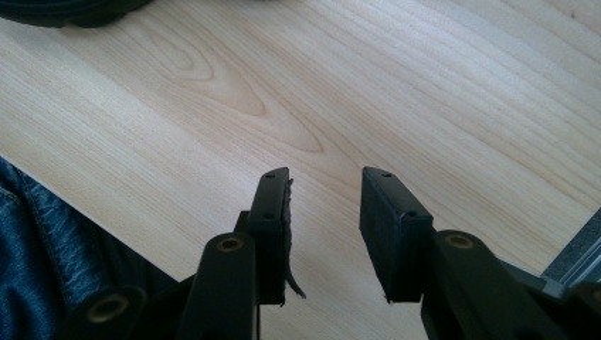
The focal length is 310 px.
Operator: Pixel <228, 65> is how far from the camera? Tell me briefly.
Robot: I'd estimate 0.175 metres.
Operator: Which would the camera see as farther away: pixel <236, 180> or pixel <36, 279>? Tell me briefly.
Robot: Pixel <36, 279> is further away.
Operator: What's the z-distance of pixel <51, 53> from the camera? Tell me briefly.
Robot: It's 0.184 metres away.
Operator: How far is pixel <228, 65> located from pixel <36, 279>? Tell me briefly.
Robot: Straight line: 0.197 metres.
